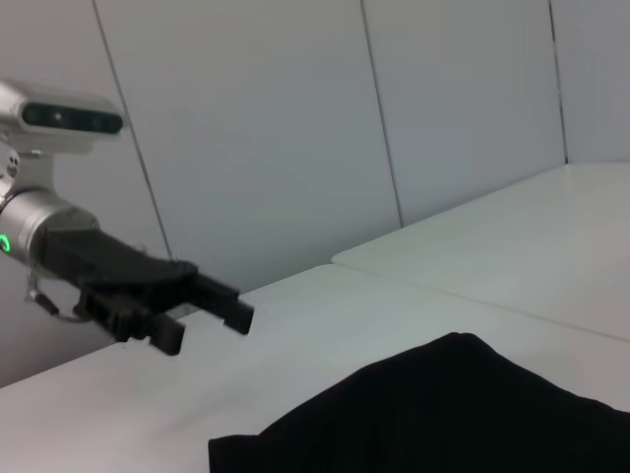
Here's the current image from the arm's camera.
**Distance from the shirt at (463, 415) to point (224, 191)?**
Approx. 56.3 centimetres.

**Distance from point (474, 389) to point (253, 422)?**
Approx. 18.5 centimetres.

**Distance from point (573, 101) to point (518, 140)?**
Approx. 12.5 centimetres.

**Distance from point (467, 429) to point (394, 382)?**
Approx. 8.1 centimetres.

**Give me the depth of the shirt at (463, 415).**
Approx. 43.9 centimetres.

**Camera-to-point (573, 101) range?**
Approx. 113.5 centimetres.

